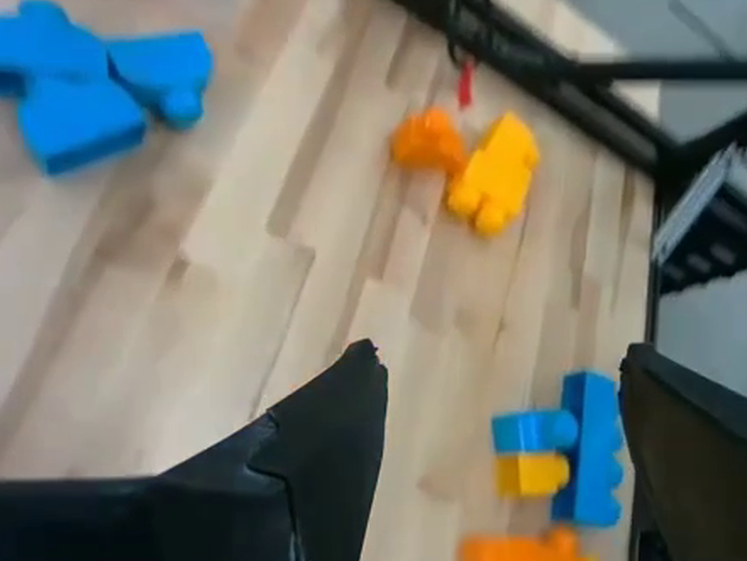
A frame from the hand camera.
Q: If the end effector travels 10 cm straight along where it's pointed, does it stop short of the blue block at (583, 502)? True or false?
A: True
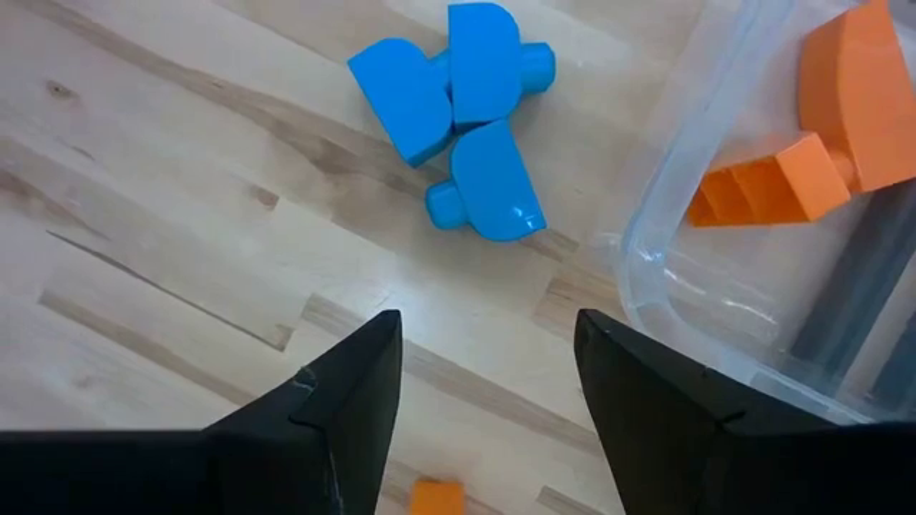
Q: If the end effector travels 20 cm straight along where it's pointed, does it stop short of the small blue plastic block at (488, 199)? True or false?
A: False
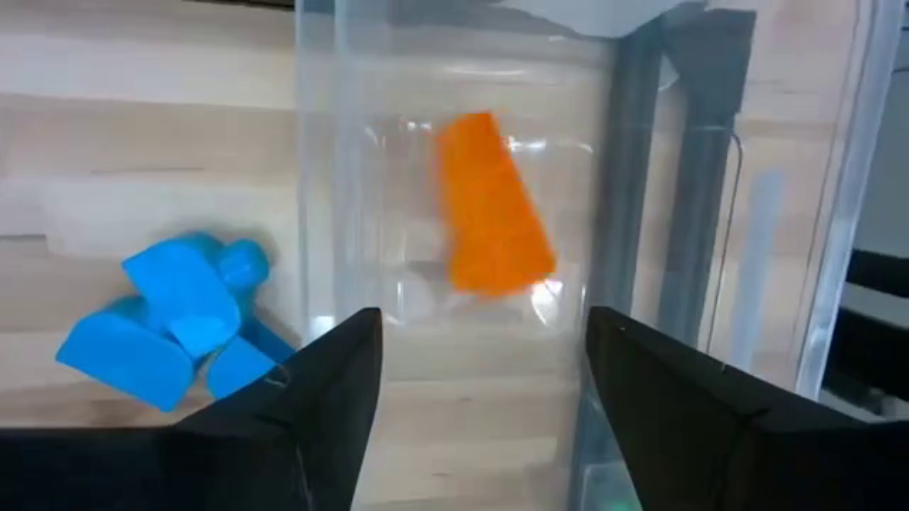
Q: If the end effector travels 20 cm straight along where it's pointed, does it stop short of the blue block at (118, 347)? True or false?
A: False
